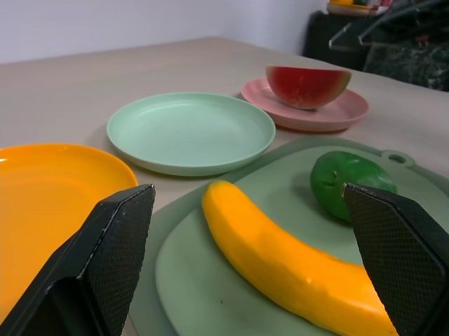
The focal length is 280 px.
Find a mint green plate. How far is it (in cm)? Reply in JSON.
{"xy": [187, 133], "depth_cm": 35.0}
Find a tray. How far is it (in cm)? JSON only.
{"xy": [233, 297], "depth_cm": 16.4}
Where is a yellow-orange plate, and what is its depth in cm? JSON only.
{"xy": [52, 183], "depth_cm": 25.4}
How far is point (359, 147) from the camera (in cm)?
34.6
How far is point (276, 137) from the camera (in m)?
0.351
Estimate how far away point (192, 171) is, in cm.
25.8
